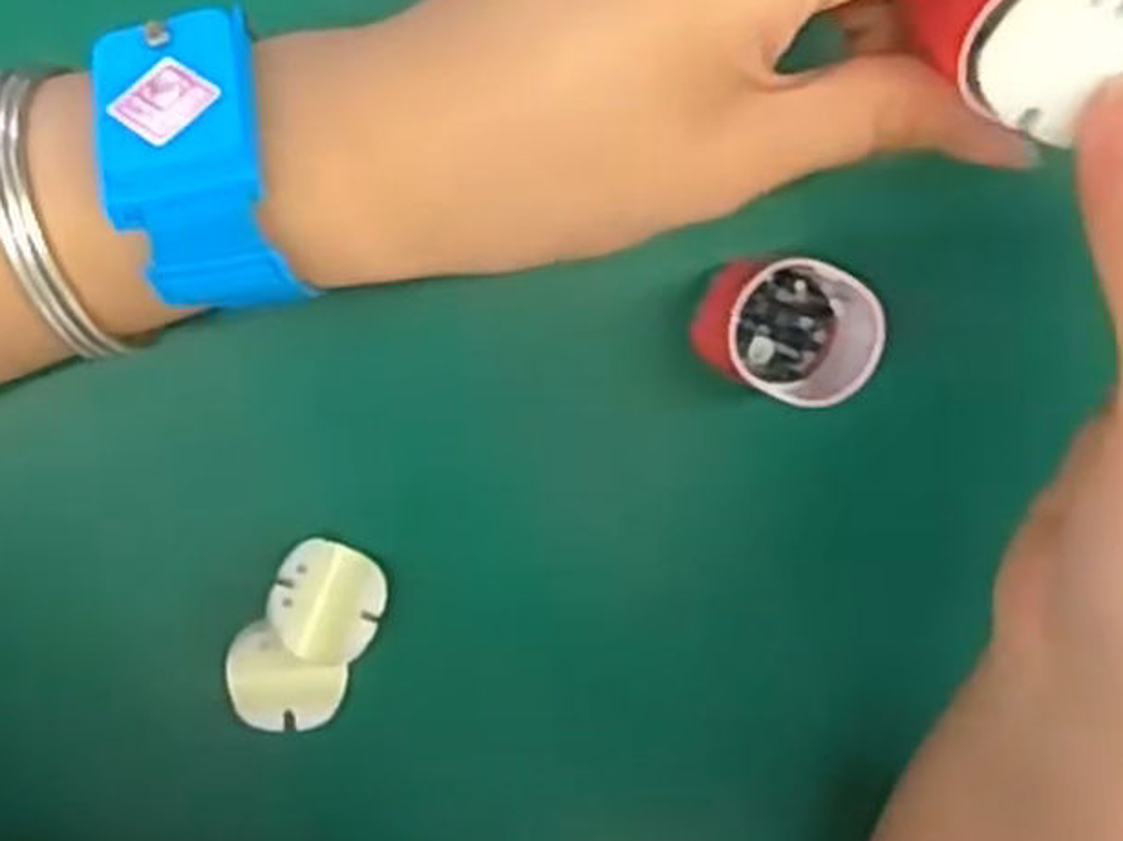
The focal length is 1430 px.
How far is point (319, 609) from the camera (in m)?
0.318
